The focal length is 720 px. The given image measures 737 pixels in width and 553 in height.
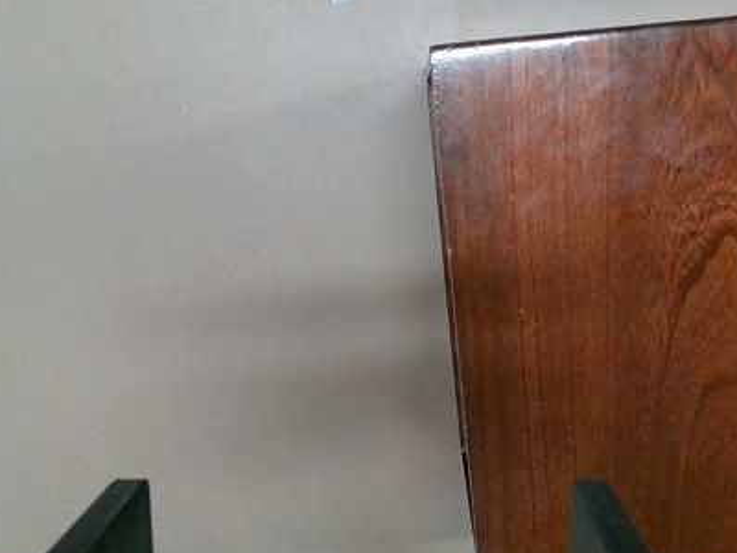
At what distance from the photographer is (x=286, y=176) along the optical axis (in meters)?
0.602

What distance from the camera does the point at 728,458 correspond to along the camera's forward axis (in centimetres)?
41.8

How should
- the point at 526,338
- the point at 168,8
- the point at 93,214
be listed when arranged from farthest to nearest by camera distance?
the point at 93,214 → the point at 168,8 → the point at 526,338

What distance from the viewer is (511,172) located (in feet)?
1.266

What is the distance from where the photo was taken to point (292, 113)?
590 millimetres

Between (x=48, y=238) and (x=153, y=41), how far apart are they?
192 millimetres

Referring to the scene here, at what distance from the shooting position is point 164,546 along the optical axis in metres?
0.681

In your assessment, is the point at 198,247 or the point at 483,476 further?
the point at 198,247

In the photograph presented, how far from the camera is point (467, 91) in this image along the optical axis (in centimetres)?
37.8

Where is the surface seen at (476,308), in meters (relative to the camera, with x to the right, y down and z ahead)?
(0.061, 0.018, 0.404)

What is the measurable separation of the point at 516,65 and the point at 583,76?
0.036m

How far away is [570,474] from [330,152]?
1.043 ft

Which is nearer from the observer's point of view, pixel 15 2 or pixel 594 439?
pixel 594 439

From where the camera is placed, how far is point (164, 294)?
2.068 ft

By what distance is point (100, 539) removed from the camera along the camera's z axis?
0.440 feet

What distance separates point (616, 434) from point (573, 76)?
20.7cm

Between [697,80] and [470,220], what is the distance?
0.473 ft

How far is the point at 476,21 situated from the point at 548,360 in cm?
30.1

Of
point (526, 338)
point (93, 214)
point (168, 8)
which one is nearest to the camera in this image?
point (526, 338)

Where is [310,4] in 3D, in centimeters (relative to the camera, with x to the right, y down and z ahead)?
(-4.7, -22.1, 57.0)

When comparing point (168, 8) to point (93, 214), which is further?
point (93, 214)

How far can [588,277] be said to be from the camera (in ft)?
1.303

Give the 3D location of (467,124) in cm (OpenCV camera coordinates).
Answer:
(5.4, -8.3, 38.1)
